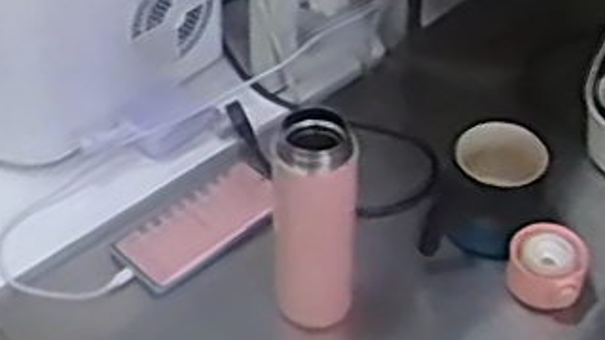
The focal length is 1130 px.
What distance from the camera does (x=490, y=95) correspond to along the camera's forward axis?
45.19 inches

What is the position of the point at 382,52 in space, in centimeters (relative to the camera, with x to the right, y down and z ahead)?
(8.6, -12.8, 121.7)

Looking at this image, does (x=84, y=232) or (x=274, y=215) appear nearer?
(x=274, y=215)

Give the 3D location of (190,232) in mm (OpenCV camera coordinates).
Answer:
(-102, 57, 1045)

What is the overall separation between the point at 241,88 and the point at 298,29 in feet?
0.284

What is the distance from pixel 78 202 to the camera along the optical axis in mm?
1061

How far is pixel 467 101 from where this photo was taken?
114.9cm

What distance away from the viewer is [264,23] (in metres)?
1.131

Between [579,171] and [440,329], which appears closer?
[440,329]

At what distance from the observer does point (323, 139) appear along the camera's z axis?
862 millimetres

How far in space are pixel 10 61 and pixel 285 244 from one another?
0.981 feet

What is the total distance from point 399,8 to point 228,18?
0.184m

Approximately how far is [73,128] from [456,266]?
0.380 metres

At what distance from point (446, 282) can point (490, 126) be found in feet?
0.464

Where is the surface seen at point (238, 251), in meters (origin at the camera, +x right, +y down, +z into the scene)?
(-0.058, 0.073, 1.020)

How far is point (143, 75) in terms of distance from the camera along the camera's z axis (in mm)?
1111

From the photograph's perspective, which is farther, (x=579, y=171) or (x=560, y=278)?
(x=579, y=171)

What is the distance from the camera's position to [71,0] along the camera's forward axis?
1.014 meters

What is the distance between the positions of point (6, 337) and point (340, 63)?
0.447 metres

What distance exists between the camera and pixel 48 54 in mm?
1019

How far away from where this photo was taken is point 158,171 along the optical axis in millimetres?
1085
